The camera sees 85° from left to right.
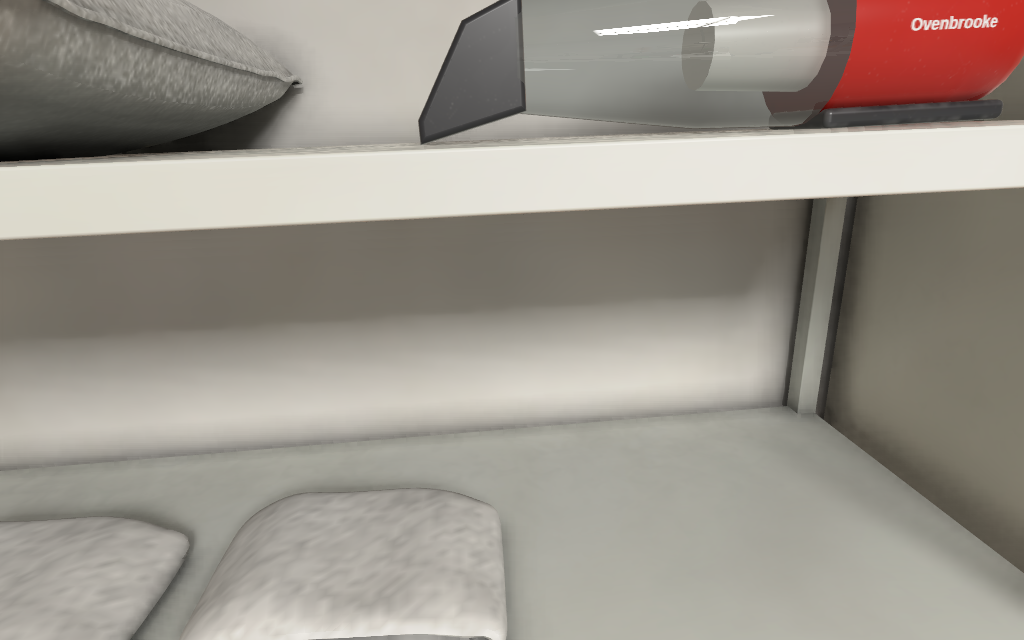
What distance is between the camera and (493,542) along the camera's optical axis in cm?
47.7

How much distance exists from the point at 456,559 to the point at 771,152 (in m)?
0.360

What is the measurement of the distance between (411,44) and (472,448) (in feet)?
1.480

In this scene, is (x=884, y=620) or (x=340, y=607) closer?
(x=340, y=607)

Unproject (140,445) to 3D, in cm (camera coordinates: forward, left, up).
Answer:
(68.3, 45.5, -15.4)

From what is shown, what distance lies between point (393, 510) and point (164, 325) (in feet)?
1.218

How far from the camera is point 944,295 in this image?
55.0cm

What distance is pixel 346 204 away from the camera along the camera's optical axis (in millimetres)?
205

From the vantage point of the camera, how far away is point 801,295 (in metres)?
0.692

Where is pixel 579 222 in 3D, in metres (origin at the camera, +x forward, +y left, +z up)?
(0.651, -0.079, 0.114)

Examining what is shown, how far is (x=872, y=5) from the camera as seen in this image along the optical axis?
313 millimetres

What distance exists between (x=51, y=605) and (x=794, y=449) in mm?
698

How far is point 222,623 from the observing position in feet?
1.221

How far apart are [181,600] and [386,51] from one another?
21.28 inches

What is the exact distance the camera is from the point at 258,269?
2.073 ft

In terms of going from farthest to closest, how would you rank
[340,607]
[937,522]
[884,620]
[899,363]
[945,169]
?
1. [899,363]
2. [937,522]
3. [884,620]
4. [340,607]
5. [945,169]

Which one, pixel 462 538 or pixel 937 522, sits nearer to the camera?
pixel 462 538

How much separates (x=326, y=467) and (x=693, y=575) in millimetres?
406

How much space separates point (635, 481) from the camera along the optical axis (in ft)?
1.944

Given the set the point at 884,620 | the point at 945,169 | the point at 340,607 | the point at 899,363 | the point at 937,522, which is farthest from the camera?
the point at 899,363

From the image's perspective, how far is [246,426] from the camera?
68.9cm

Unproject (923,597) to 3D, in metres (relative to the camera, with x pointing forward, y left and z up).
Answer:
(0.435, -0.320, -0.216)

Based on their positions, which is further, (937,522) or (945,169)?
(937,522)
